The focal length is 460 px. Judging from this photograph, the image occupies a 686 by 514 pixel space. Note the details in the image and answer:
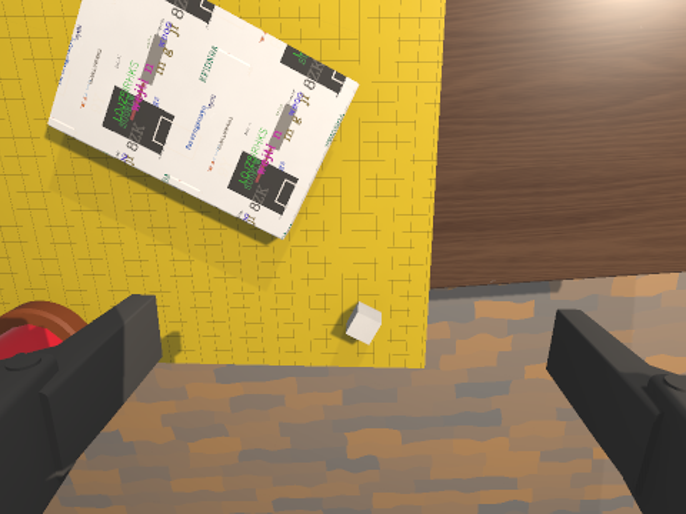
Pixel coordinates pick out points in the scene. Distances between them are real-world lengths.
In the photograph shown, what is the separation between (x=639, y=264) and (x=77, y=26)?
47.4cm

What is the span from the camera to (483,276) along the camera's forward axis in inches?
15.57

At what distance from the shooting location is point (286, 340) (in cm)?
42.8

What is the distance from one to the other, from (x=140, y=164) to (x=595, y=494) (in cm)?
165.7

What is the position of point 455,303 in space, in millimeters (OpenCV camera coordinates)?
(312, 129, 1250)

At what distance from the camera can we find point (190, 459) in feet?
4.851

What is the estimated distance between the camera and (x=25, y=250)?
0.417 metres

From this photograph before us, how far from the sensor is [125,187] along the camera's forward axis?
392mm

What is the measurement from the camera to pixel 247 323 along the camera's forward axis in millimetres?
425

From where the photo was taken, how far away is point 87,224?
1.328 feet

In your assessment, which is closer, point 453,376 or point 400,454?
point 453,376

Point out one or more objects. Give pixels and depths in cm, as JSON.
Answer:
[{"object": "book", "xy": [202, 103], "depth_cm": 33.8}, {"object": "block", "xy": [363, 323], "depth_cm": 39.1}]

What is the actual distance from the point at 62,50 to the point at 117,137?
84 millimetres

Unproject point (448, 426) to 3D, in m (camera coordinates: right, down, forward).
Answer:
(0.322, 0.515, 1.377)

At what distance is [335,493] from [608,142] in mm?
1440

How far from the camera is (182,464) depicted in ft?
4.882
